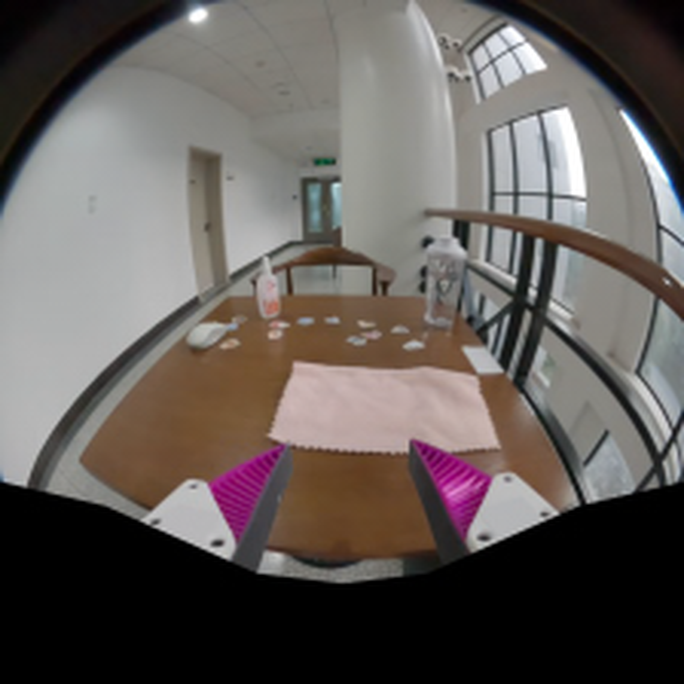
Camera-to-point (236, 215) range? (in metres) Roughly is fine. Tell me briefly.
Answer:
The depth is 3.9 m.
Camera-to-point (248, 245) range? (in metres) Roughly is fine. Tell me briefly.
Answer:
The depth is 4.6 m.
Camera-to-point (377, 233) range? (in metres) Roughly is fine. Tell me briefly.
Answer:
The depth is 1.6 m.
Camera-to-point (297, 166) range? (in metres) Roughly is fine. Tell me briefly.
Answer:
The depth is 6.4 m.
Camera-to-point (190, 145) range? (in metres) Roughly is fine. Tell me briefly.
Answer:
The depth is 2.2 m.
Camera-to-point (316, 334) range? (in metres) Roughly is fine. Tell me briefly.
Answer:
The depth is 0.6 m.
the depth at point (221, 242)? (in metres) Roughly is fine. Tell me briefly.
Answer:
3.6 m or so.
Measure how far point (248, 245) and point (236, 215) are from each other. (in metres) Roughly is fine. Tell me briefly.
Answer:
Straight line: 0.7 m.
